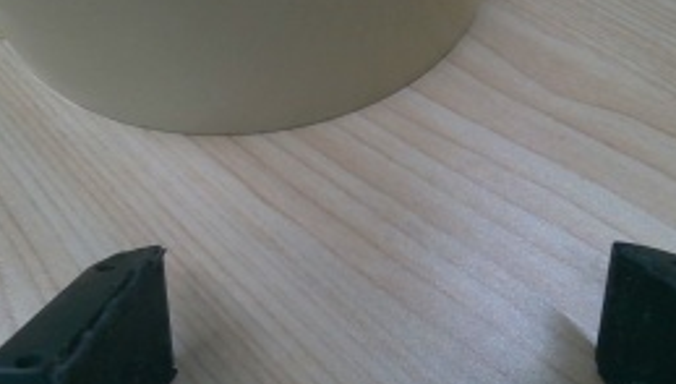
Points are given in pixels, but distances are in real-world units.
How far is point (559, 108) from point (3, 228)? Just about 12.3 cm.
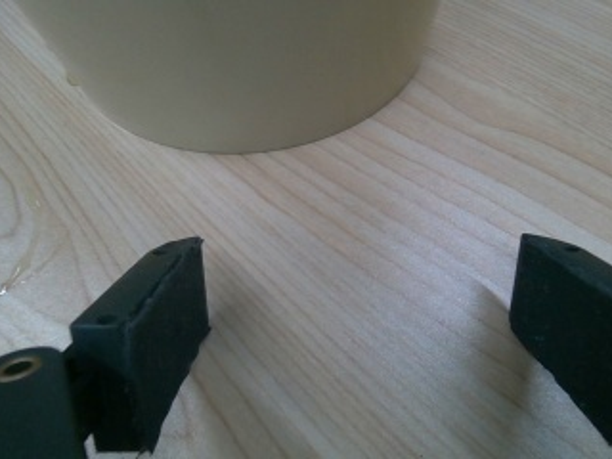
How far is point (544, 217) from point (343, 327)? Just about 6.5 cm.
